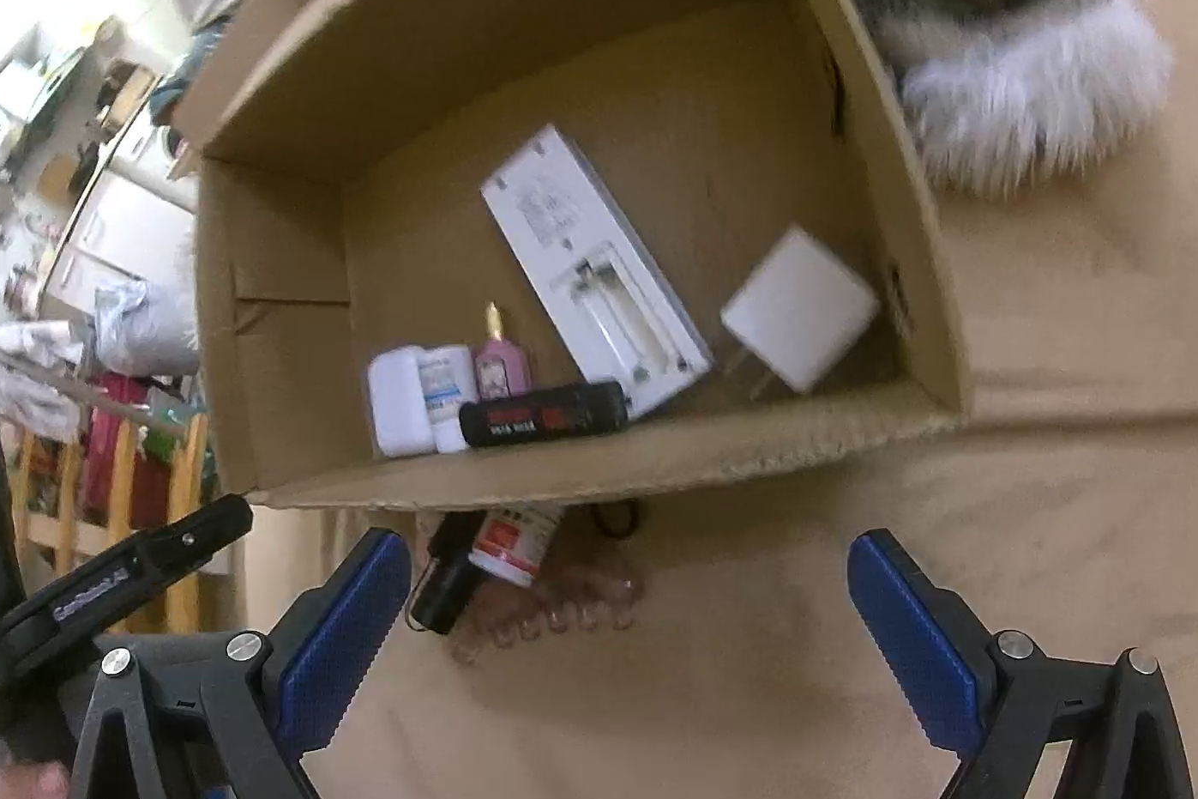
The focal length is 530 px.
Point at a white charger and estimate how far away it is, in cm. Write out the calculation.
Position in the image: (801, 310)
Edges: (754, 270), (847, 350)
Span in the image = sqrt((847 - 754)^2 + (350 - 270)^2) = 123 px
Real span ≈ 4.2 cm
Distance from the camera = focal length * real span / span in the image = 530 * 4.2 / 123 = 18.1 cm
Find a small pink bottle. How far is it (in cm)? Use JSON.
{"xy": [501, 364], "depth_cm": 22.7}
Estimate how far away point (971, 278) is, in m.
0.168
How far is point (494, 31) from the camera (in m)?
0.183
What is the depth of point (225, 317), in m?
0.201
